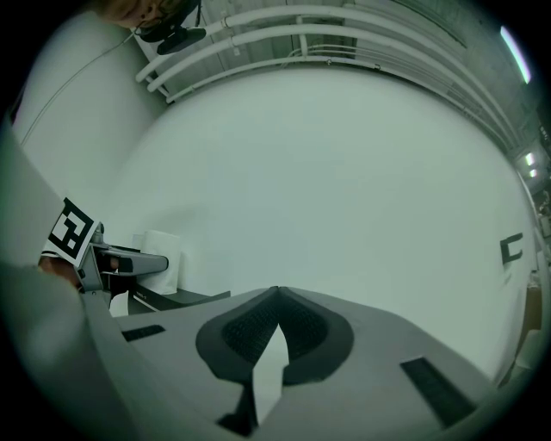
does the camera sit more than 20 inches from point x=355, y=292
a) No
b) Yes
a) No
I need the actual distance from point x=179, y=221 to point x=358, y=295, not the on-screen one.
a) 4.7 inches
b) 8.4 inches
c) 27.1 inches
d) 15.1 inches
d) 15.1 inches
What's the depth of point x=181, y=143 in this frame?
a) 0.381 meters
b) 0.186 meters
a) 0.381 meters
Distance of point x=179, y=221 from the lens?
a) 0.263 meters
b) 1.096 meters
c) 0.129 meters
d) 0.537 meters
a) 0.263 meters
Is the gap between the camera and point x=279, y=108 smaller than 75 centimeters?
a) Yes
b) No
a) Yes
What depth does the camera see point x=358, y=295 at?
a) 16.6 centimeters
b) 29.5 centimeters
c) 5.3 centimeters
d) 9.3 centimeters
a) 16.6 centimeters
